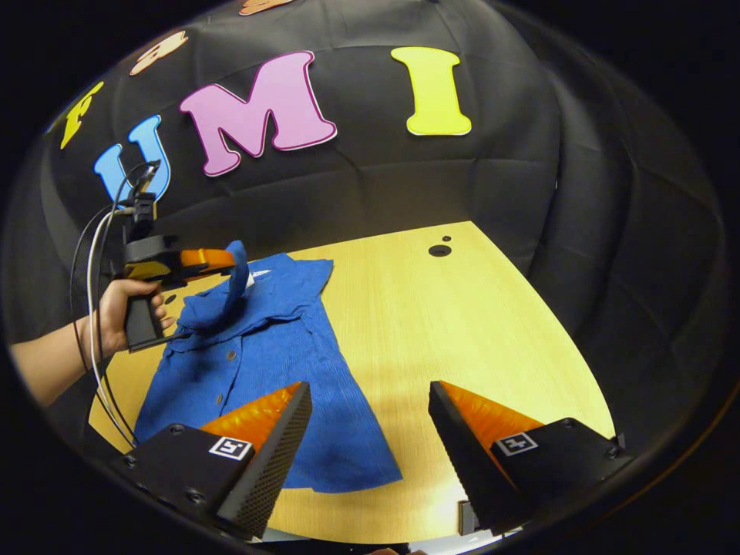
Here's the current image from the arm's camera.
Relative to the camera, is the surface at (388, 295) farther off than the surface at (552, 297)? No
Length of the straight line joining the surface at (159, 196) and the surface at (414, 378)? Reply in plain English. The surface at (159, 196) and the surface at (414, 378) are 32.0 inches apart.
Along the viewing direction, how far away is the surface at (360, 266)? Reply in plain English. Relative to the camera, the surface at (360, 266) sits at a depth of 22.4 inches.
